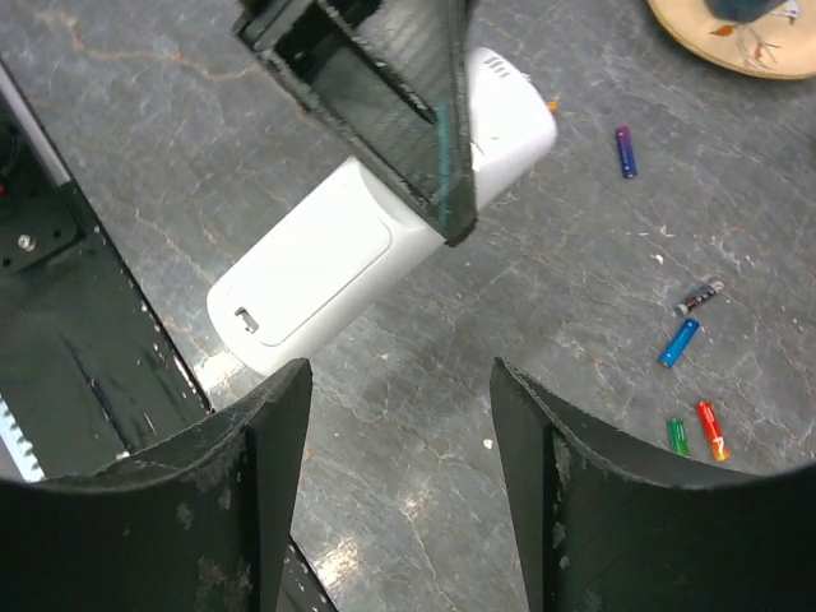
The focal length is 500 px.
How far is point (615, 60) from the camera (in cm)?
43.7
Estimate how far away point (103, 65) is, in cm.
41.5
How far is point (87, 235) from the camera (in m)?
0.381
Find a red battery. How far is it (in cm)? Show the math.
Location: (709, 423)
Endpoints: (701, 401), (724, 461)
Size in the image = √((724 − 701)² + (461 − 401)²) = 64 px
True size ≈ 4.5 cm
Depth = focal length × true size ÷ size in the image = 500 × 4.5 ÷ 64 = 35.2 cm
